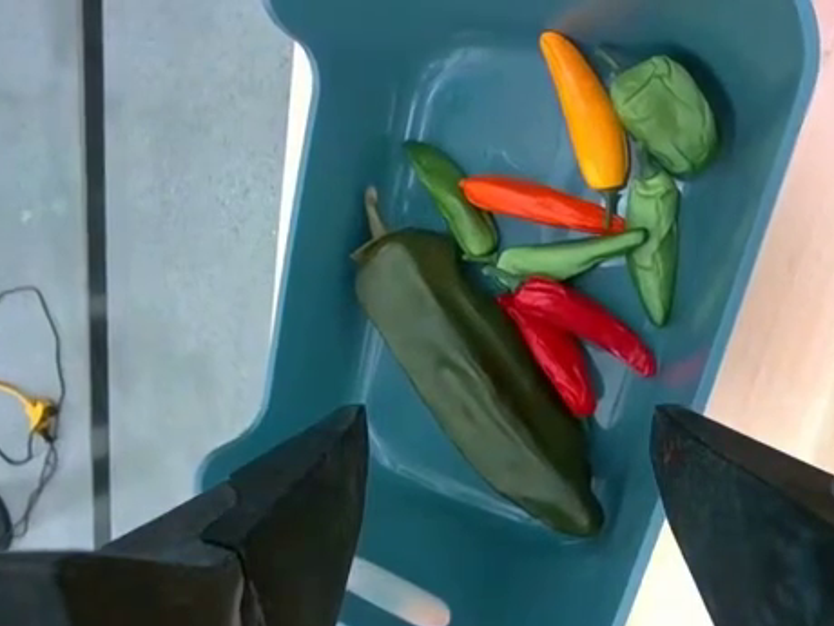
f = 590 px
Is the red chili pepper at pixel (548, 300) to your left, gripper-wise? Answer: No
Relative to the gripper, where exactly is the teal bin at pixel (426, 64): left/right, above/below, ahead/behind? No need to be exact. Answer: Left 21mm, up 75mm, forward 140mm
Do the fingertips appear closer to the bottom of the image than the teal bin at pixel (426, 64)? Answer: Yes
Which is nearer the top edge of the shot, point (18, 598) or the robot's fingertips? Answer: The robot's fingertips
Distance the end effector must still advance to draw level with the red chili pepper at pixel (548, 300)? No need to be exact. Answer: 99mm
